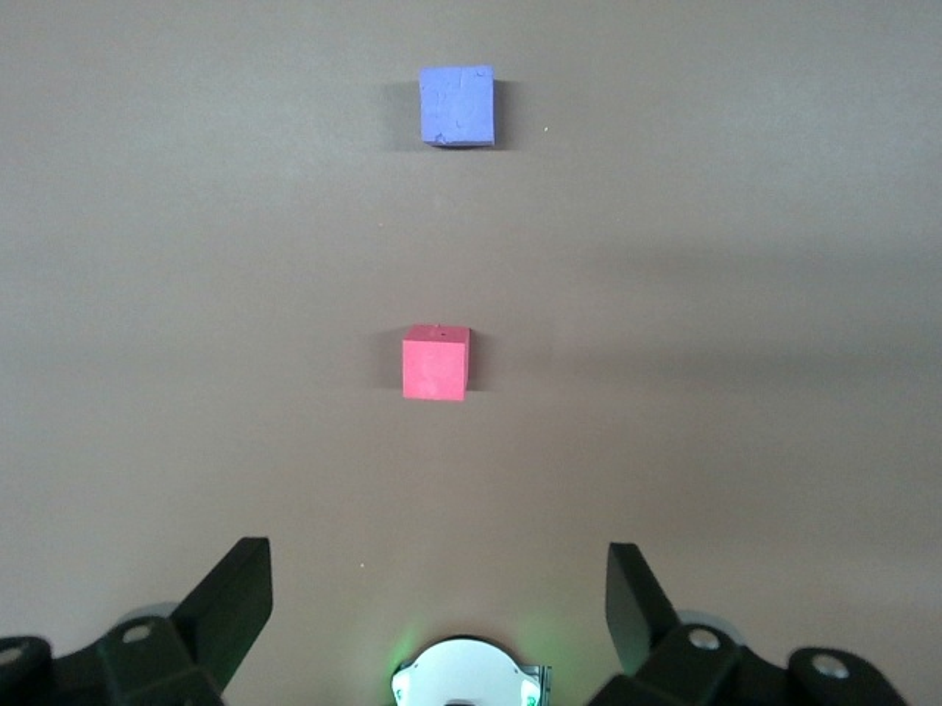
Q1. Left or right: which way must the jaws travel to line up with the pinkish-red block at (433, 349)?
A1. Left

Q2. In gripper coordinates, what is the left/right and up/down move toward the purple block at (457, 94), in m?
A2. Left by 0.006 m / up by 0.255 m

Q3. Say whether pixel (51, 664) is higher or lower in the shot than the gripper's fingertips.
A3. Lower

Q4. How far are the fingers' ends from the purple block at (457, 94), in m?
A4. Roughly 0.420 m

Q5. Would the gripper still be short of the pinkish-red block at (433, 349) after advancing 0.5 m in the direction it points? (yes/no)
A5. No

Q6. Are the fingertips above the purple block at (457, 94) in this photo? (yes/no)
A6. No

